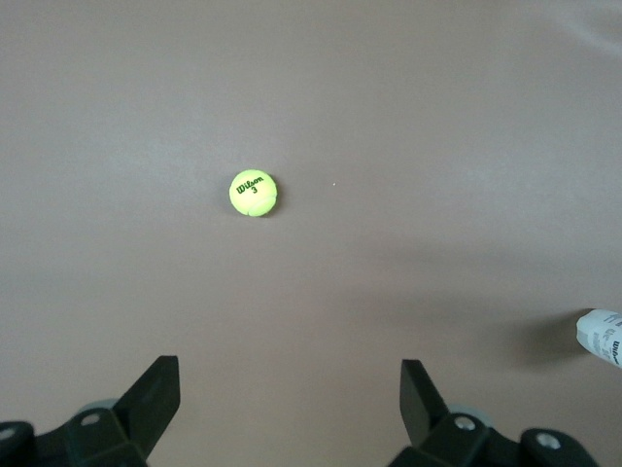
- Estimate the yellow-green tennis ball's real width, not how big it looks in the image. (in meters) Just the number.
= 0.067
- What's the camera depth reading for the yellow-green tennis ball? (in meters) Just the number.
= 0.530
